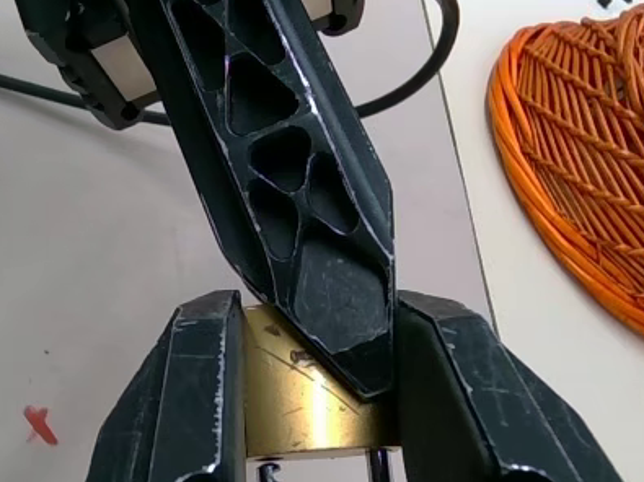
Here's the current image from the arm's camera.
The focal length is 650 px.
- Distance (the brass padlock @ (305,401), the spot at pixel (560,88)): 37.7 cm
- farther from camera (the brass padlock @ (305,401) vs the spot at pixel (504,466)): the brass padlock @ (305,401)
- viewer distance to the spot at pixel (506,118): 41.8 cm
- greater camera distance (the spot at pixel (82,67), the spot at pixel (524,262)): the spot at pixel (524,262)
- depth to the spot at pixel (150,35): 10.8 cm
- farther of the spot at pixel (38,170) and the spot at pixel (560,88): the spot at pixel (560,88)
